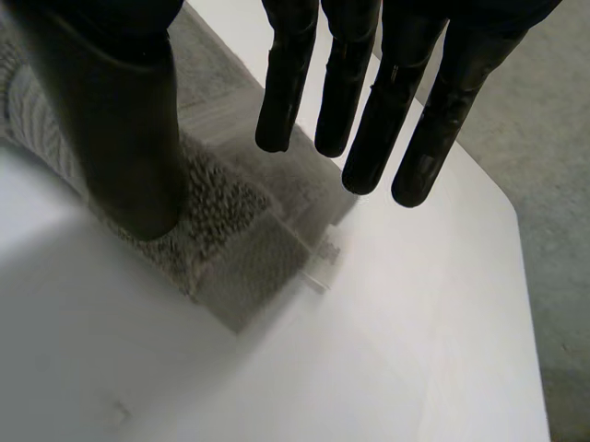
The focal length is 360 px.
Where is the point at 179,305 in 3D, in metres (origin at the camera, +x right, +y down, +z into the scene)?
(-0.049, 0.038, 0.156)

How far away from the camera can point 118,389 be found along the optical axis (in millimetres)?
128

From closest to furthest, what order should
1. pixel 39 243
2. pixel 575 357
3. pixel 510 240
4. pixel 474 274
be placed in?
1. pixel 39 243
2. pixel 474 274
3. pixel 510 240
4. pixel 575 357

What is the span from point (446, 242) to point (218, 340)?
0.889 ft

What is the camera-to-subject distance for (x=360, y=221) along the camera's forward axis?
27.6 cm

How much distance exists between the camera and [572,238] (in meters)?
0.624

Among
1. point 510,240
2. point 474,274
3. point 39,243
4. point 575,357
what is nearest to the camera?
point 39,243

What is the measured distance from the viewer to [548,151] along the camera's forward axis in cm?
58.6

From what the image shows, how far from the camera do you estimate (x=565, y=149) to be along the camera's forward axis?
1.886ft

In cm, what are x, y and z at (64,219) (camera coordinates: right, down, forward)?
(-8.9, 0.1, 14.2)

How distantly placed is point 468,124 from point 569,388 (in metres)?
0.589

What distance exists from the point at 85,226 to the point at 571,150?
2.257ft

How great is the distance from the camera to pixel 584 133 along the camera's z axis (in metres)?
0.556

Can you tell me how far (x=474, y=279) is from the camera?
1.159 feet

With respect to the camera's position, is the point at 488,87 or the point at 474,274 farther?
the point at 488,87

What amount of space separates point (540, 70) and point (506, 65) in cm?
4.7

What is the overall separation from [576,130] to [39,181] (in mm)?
694

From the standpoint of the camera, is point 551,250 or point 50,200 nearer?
point 50,200

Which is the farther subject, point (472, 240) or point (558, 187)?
point (558, 187)

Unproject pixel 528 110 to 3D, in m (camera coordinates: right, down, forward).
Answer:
(0.378, -0.173, 0.574)

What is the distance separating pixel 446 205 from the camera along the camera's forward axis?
41.5 cm

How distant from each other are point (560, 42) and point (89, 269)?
665 millimetres

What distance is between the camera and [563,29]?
1.692 feet
